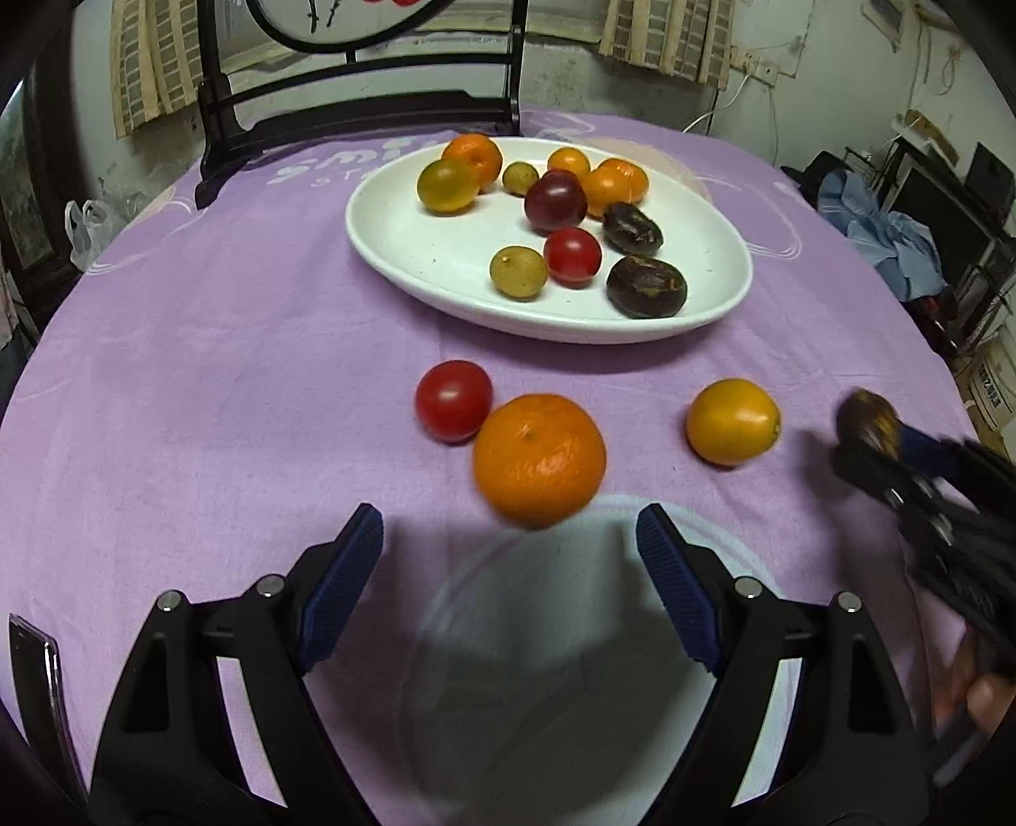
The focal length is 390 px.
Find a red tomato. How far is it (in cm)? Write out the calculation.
Location: (453, 401)
Opposite edges: (430, 436), (475, 363)
Size in pixels = √((475 − 430)² + (436 − 363)²) = 86 px
True size ≈ 3.1 cm
Depth = focal length × true size ÷ size in pixels = 390 × 3.1 ÷ 86 = 14.1 cm
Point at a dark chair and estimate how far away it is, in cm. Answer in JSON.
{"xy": [356, 121], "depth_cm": 32.1}
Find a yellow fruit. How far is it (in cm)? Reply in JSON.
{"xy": [732, 421], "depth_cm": 13.4}
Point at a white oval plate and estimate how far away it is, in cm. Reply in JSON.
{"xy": [413, 248], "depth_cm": 21.4}
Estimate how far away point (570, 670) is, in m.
0.105
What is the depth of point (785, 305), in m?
0.229
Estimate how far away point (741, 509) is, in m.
0.141
